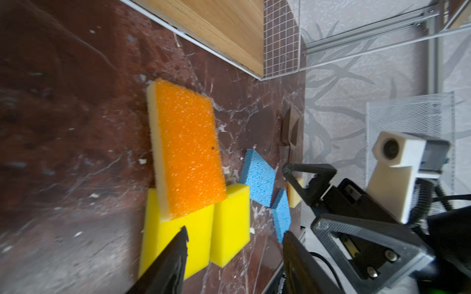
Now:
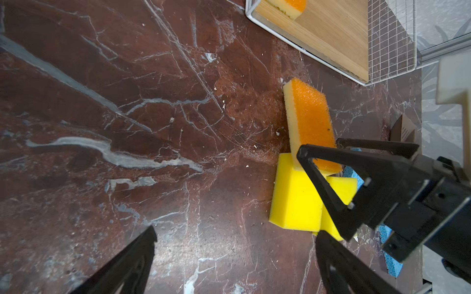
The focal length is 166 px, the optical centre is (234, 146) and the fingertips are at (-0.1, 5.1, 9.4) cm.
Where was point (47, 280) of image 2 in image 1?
out of view
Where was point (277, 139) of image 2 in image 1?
[142, 169]
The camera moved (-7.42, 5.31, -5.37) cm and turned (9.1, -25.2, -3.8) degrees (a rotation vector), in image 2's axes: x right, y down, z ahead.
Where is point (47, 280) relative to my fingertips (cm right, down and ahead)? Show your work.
Same point in image 1: out of view, so can't triangulate
Depth by eye ≈ 11.6 cm
Right of the camera ≈ -13.2 cm
Down from the camera ≈ 8.8 cm
Offset = (right, down, depth) - fingertips = (-13.2, 8.8, 11.6) - (-0.1, 5.1, 9.4) = (-13.1, 3.7, 2.2) cm
If I closed now, would that point be between the fingertips? no
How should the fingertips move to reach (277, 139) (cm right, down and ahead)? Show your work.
Same point in image 1: (142, 169)
Lens distortion: small
Without the rotation = (142, 169) rotated by (-9.1, 25.2, 3.8) degrees = (220, 189)
Shift in x = 220 - 277 = -57 px
Pixels from centre = 220 - 234 = -14 px
Depth = (focal length · move right - pixels from centre · move ahead) / shift = (166 · (-7.42) - (-14) · (-5.37)) / (-57) = (-1231.72 - 75.18) / (-57) = -1306.9 / (-57) = 22.9 cm
Right of the camera = (x - centre x) · depth / focal length = (277 - 234) · 22.9 / 166 = 5.9 cm
Down from the camera = (y - centre y) · depth / focal length = (139 - 146) · 22.9 / 166 = -1.0 cm
Offset = (right, down, depth) - fingertips = (5.9, -1.0, 22.9) - (-0.1, 5.1, 9.4) = (6.0, -6.1, 13.5) cm
If I closed now, would that point be between the fingertips? no
